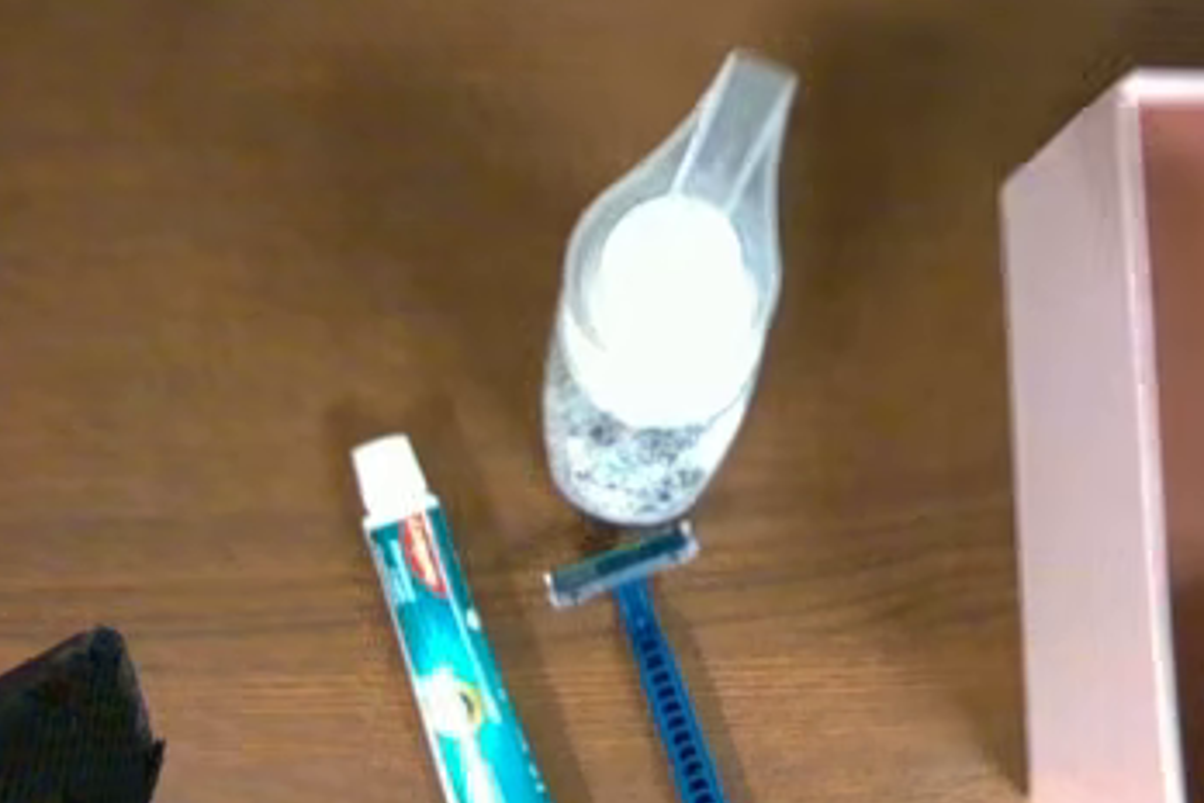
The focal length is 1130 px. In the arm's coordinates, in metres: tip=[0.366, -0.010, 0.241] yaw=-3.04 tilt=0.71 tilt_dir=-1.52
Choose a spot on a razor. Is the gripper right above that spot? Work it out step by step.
Razor: at (631, 572)
Where the gripper would land: (657, 610)
Offset right in the image ~ -0.008 m
Offset up in the image ~ 0.010 m
Image right, in the arm's axes = (cos(yaw), sin(yaw)) = (cos(-3.04), sin(-3.04)) = (-0.995, -0.101)
Image up, in the arm's axes = (-sin(yaw), cos(yaw)) = (0.101, -0.995)
Move = offset right * image right + offset up * image up = -0.008 * (-0.995, -0.101) + 0.010 * (0.101, -0.995) = (0.009, -0.009) m
Target = tip + move = (0.366, -0.010) + (0.009, -0.009) = (0.375, -0.019) m
Distance to move = sqrt(0.009**2 + (-0.009)**2) = 0.013 m
Lined up (within 0.02 m)? 0.013 < 0.02, so yes
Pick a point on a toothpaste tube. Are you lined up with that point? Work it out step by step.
Toothpaste tube: at (458, 707)
Where the gripper would land: (657, 610)
Offset right in the image ~ -0.055 m
Offset up in the image ~ -0.028 m
Image right, in the arm's axes = (cos(yaw), sin(yaw)) = (cos(-3.04), sin(-3.04)) = (-0.995, -0.101)
Image up, in the arm's axes = (-sin(yaw), cos(yaw)) = (0.101, -0.995)
Move = offset right * image right + offset up * image up = -0.055 * (-0.995, -0.101) + (-0.028) * (0.101, -0.995) = (0.052, 0.033) m
Target = tip + move = (0.366, -0.010) + (0.052, 0.033) = (0.418, 0.023) m
Distance to move = sqrt(0.052**2 + 0.033**2) = 0.062 m
Lined up (within 0.02 m)? 0.062 >= 0.02, so no
